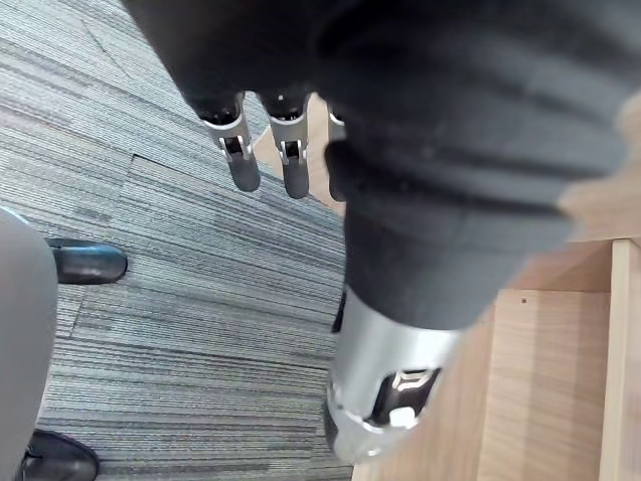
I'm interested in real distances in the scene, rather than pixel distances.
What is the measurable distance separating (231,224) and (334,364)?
0.549 metres

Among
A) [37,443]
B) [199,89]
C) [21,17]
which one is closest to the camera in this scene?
[199,89]

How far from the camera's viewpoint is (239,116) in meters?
0.131

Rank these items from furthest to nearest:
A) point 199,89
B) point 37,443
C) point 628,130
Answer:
1. point 37,443
2. point 628,130
3. point 199,89

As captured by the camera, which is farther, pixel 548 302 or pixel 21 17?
pixel 548 302

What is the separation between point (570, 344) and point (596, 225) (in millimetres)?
434

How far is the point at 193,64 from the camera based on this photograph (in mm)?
62

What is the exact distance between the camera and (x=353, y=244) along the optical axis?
0.202ft

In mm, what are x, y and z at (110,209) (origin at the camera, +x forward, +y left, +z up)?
(510, 340, 50)

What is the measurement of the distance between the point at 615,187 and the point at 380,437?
1.268ft

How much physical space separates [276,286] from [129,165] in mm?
333

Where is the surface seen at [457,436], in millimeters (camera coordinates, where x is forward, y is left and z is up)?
(723, -333, -476)

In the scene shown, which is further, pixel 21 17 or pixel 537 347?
pixel 537 347

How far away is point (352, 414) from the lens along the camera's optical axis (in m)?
0.079

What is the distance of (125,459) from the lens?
1.575ft

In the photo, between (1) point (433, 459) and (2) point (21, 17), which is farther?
(1) point (433, 459)

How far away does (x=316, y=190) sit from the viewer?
23.79 inches

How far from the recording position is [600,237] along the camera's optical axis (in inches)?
15.51

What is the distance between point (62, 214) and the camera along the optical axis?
481 mm

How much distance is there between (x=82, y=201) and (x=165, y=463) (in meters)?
0.445

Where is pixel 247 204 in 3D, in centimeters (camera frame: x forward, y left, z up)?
(61.7, 14.6, 7.1)

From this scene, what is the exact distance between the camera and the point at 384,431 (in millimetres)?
80

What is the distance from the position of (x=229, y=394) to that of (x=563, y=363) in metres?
0.716
